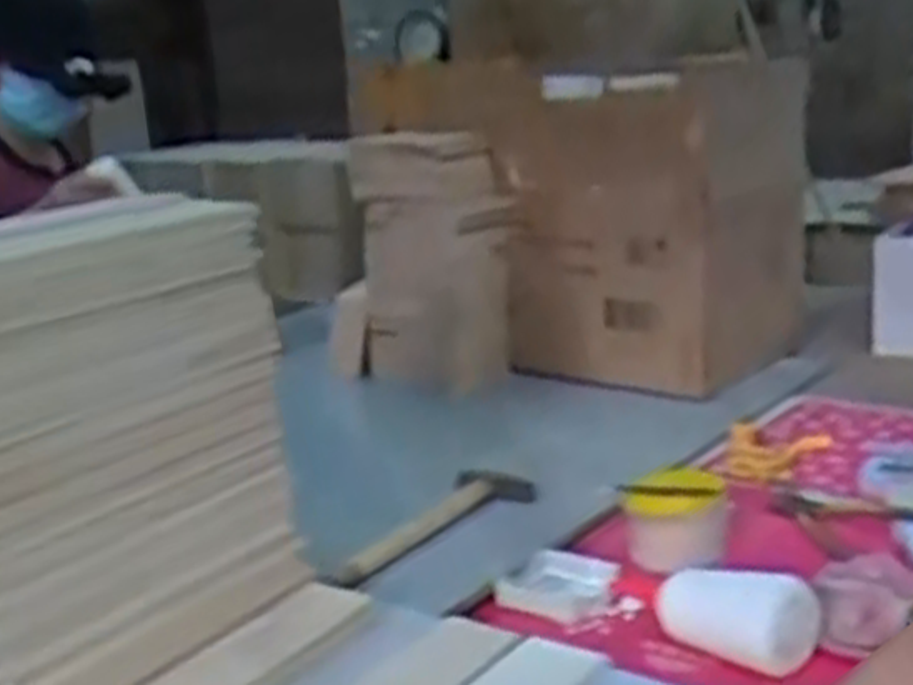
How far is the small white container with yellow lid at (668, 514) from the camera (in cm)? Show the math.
Endpoints: (620, 507), (729, 507)
Physical size ≈ 8.9 cm
Apparent size = 729 - 620 = 109 px
Focal length ≈ 1260 px
Depth = focal length * physical size / apparent size = 1260 * 8.9 / 109 = 102.9 cm
